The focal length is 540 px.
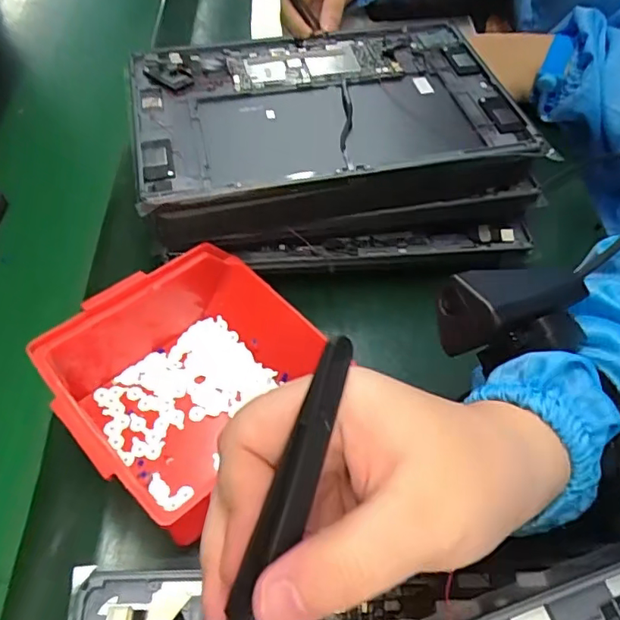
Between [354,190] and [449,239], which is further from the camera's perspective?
[449,239]

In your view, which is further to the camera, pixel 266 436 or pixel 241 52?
pixel 241 52

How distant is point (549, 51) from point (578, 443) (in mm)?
409

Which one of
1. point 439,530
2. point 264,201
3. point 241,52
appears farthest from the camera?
point 241,52

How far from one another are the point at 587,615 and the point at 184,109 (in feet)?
1.14

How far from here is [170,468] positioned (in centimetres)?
30.0

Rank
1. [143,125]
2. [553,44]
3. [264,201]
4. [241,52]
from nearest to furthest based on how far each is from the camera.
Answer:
[264,201] < [143,125] < [241,52] < [553,44]

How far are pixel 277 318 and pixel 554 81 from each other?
0.33 metres

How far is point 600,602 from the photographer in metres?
0.18

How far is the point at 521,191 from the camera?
36.2cm

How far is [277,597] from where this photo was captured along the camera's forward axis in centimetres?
13.4

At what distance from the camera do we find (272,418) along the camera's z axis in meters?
0.16

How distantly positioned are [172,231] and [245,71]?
5.68 inches

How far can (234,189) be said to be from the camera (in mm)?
315

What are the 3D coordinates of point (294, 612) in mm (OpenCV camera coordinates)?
(-4, 75, 134)

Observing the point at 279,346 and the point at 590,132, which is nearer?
the point at 279,346

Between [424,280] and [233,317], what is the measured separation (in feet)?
0.46

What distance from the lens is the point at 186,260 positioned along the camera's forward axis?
312 mm

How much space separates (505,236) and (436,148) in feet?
0.28

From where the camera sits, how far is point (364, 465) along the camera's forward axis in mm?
159

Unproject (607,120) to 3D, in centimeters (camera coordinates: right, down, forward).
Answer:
(25.5, -16.2, 46.6)

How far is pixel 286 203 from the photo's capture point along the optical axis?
32.4 centimetres

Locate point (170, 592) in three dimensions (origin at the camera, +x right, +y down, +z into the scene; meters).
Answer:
(-0.059, 0.119, 0.229)
